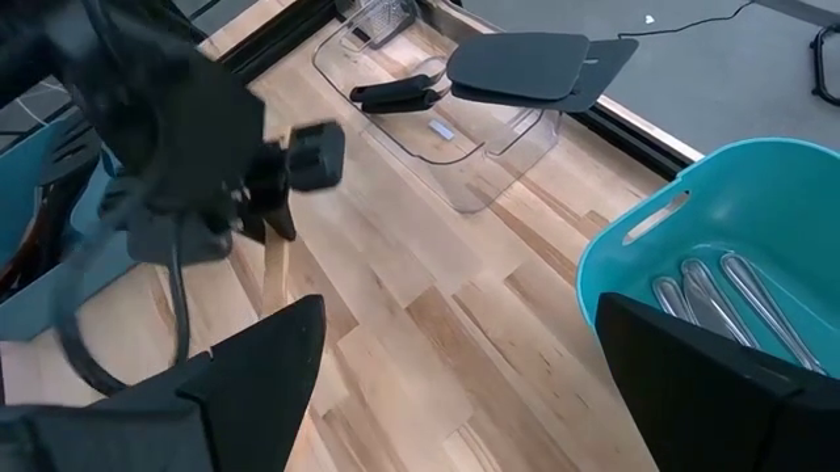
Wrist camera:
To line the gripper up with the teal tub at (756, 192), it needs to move 23 centimetres right.
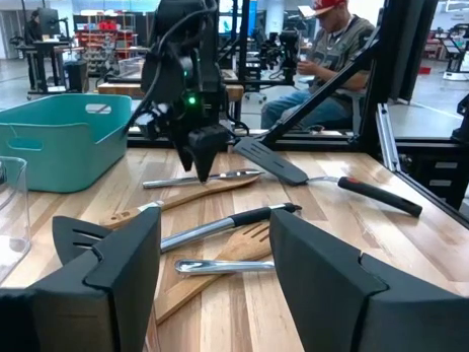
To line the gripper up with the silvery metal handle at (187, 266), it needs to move 1 centimetre left.
